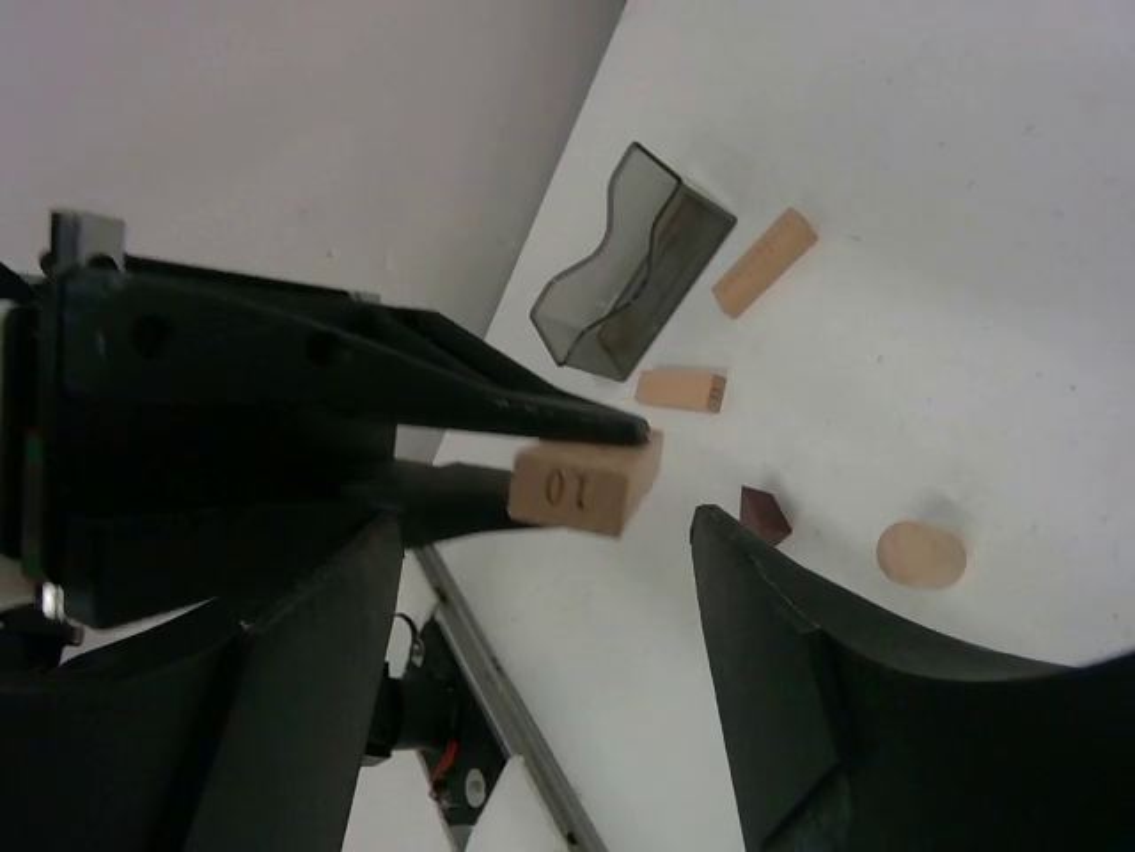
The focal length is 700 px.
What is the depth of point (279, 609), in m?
0.090
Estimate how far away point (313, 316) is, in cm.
17.2
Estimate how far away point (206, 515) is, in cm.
13.9
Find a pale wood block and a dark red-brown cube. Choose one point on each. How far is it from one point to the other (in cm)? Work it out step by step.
Pale wood block: pixel (790, 238), depth ≈ 44.0 cm
Dark red-brown cube: pixel (763, 515), depth ≈ 40.1 cm
Offset across the image ≈ 17.2 cm
Depth offset = 44.0 - 40.1 = 3.9 cm
Distance = sqrt(offset across the image^2 + depth offset^2) = sqrt(17.2^2 + 3.9^2) = 17.6 cm
